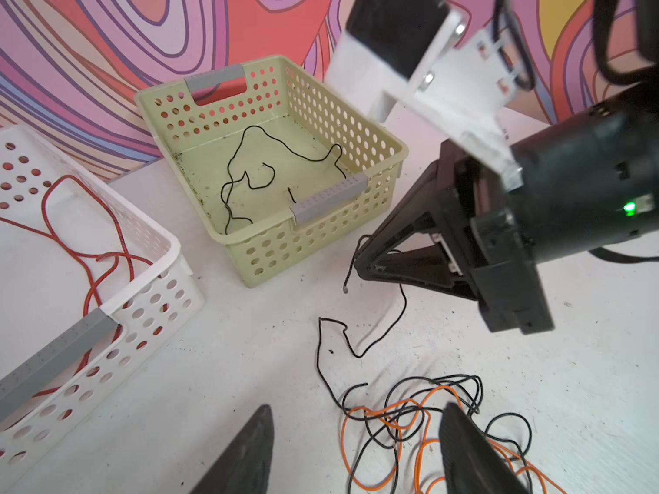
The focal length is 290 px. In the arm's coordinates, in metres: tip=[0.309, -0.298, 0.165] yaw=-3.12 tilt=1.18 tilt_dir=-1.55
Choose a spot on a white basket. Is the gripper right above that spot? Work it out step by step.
White basket: pixel (11, 283)
Where the gripper would land: (351, 480)
Gap right in the image ≈ -0.346 m
Gap up in the image ≈ 0.154 m
Image right, in the arm's axes = (cos(yaw), sin(yaw)) = (cos(-3.12), sin(-3.12)) = (-1.000, -0.022)
Image up, in the arm's axes = (-sin(yaw), cos(yaw)) = (0.022, -1.000)
Move = gap right × image right + gap up × image up = -0.346 × (-1.000, -0.022) + 0.154 × (0.022, -1.000) = (0.349, -0.146) m
Goal = tip + move = (0.309, -0.298) + (0.349, -0.146) = (0.658, -0.444) m
Distance to move = √(0.349² + (-0.146)²) = 0.378 m
Lined up (within 0.02 m)? 0.378 ≥ 0.02, so no
